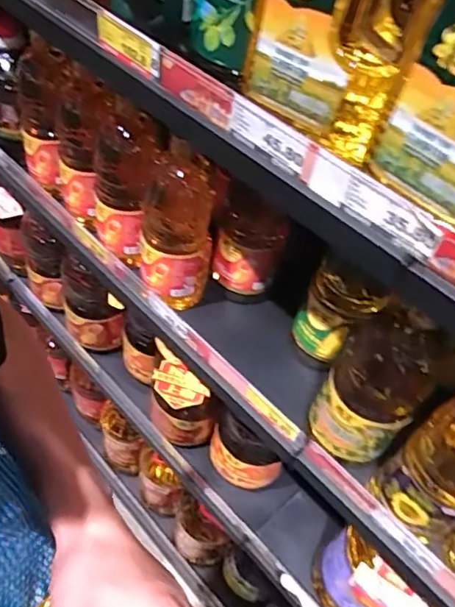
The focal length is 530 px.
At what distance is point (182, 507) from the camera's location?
3.969 feet

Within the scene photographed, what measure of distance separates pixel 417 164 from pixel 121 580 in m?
0.373

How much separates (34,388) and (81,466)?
0.089 m

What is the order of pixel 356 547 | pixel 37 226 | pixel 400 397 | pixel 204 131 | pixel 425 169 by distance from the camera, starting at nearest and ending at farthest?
pixel 425 169
pixel 204 131
pixel 400 397
pixel 356 547
pixel 37 226

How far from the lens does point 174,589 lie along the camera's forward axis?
1.192 ft

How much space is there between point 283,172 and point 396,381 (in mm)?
263

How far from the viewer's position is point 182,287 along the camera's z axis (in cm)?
80.9

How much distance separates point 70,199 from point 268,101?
0.503 metres

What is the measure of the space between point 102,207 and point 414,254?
51.5 centimetres

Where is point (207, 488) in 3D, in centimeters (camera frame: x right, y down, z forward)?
(-4.2, 38.6, 106.7)

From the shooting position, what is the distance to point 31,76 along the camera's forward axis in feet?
2.805

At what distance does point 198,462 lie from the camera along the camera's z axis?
44.58 inches

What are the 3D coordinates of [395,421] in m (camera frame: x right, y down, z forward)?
(0.191, 0.136, 0.610)

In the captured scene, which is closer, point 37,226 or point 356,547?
point 356,547

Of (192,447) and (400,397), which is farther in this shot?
(192,447)

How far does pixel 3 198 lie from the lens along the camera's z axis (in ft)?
3.962

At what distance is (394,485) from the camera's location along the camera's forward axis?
63.6cm

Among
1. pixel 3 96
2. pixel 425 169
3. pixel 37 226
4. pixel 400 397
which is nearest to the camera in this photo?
pixel 425 169

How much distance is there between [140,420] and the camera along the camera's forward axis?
1.151 metres

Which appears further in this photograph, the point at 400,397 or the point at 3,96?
the point at 3,96

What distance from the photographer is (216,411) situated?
3.324ft

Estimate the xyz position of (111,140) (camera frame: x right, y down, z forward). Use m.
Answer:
(-0.169, -0.232, 0.767)

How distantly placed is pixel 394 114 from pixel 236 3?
0.201 metres
